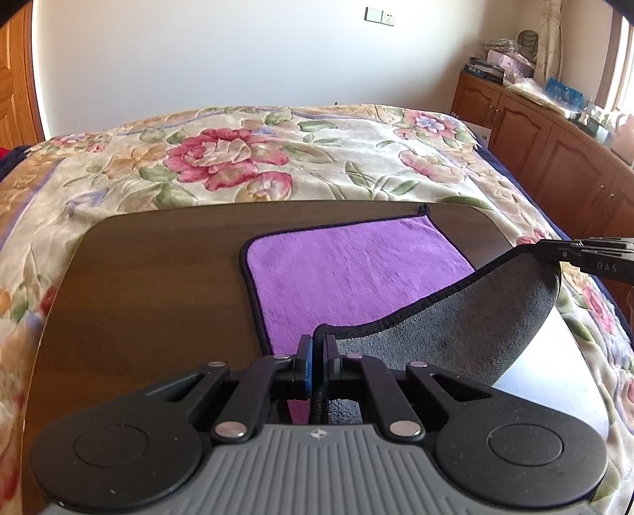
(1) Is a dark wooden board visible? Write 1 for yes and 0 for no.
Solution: 1
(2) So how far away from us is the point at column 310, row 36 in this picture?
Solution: 41.3 in.
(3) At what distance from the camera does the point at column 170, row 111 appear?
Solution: 45.5 in.
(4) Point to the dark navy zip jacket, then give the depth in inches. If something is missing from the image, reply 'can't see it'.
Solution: can't see it
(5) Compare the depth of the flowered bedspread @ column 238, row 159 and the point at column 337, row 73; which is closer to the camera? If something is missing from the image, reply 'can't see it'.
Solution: The flowered bedspread @ column 238, row 159.
